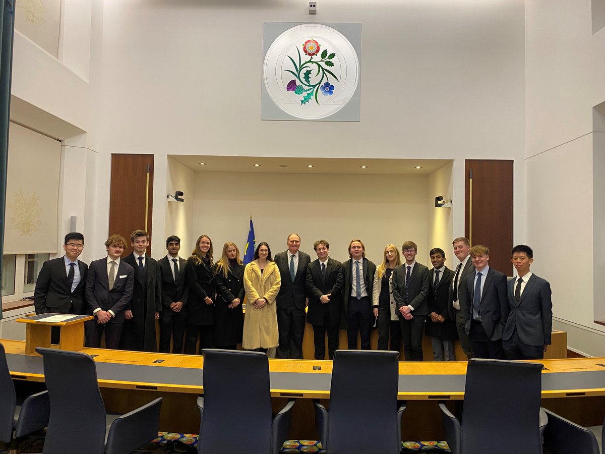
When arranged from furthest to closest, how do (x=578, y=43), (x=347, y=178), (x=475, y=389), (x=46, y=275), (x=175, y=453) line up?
(x=347, y=178)
(x=578, y=43)
(x=46, y=275)
(x=175, y=453)
(x=475, y=389)

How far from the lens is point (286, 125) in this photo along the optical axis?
21.0 feet

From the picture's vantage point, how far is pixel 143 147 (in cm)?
646

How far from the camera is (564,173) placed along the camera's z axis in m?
5.25

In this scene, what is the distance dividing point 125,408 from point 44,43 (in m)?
4.82

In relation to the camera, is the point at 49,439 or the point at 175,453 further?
the point at 175,453

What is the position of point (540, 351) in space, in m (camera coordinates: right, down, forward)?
(1.95, 1.02, 3.49)

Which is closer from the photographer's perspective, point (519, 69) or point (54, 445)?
point (54, 445)

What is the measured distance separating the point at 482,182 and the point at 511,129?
904 mm

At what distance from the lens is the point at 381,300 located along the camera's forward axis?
489 centimetres

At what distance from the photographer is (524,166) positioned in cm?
632

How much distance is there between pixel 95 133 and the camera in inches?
252

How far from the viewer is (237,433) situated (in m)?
2.31

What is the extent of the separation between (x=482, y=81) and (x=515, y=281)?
3869 mm

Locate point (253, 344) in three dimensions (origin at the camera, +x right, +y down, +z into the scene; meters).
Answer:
(-0.55, 1.30, 4.72)

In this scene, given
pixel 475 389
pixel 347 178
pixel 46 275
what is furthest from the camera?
pixel 347 178

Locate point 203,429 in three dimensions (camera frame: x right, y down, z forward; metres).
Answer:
(-0.55, 1.12, 2.36)

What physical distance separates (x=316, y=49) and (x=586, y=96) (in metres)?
3.66

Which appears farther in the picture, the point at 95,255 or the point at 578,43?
the point at 95,255

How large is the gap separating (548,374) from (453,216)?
361 cm

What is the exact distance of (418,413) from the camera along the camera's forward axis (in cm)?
296

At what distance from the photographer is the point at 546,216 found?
5.67 m

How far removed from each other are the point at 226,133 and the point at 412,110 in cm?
281
